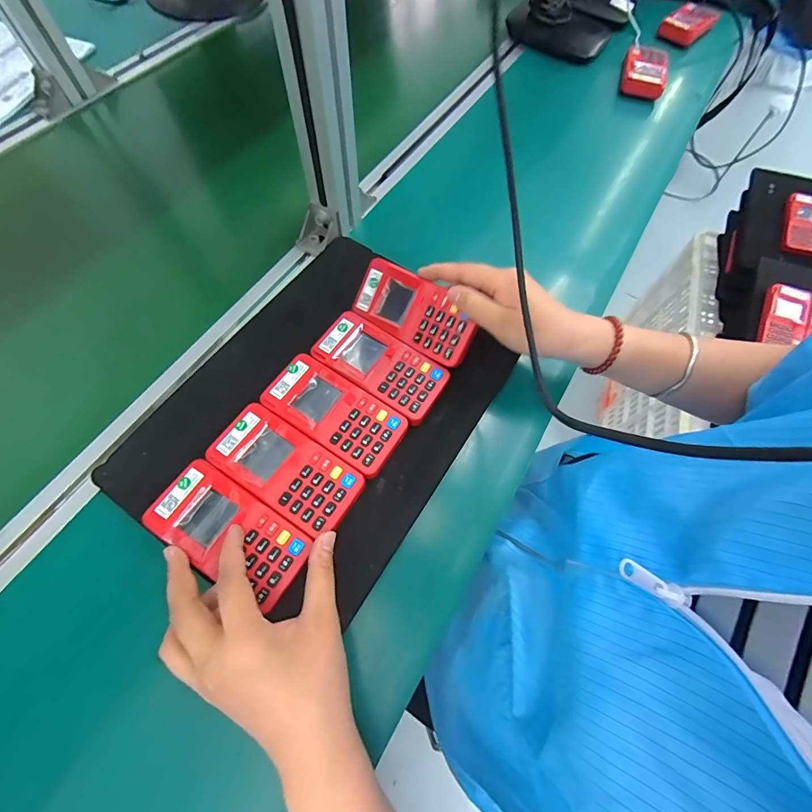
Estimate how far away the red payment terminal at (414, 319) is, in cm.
36.8
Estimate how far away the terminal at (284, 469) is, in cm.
32.2
